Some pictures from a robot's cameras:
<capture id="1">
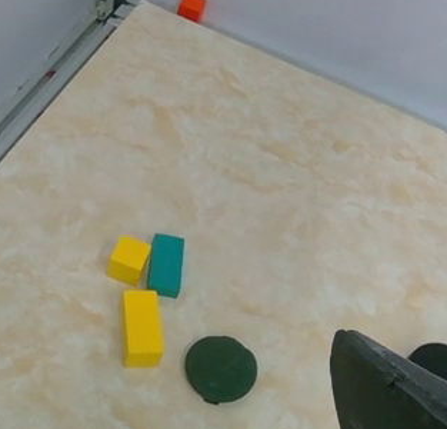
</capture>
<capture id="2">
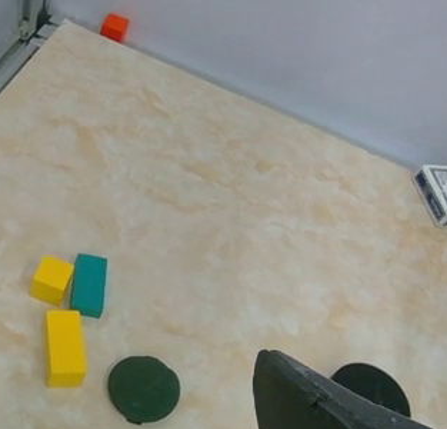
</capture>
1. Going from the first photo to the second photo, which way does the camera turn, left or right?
Right.
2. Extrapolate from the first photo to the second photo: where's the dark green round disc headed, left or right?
Left.
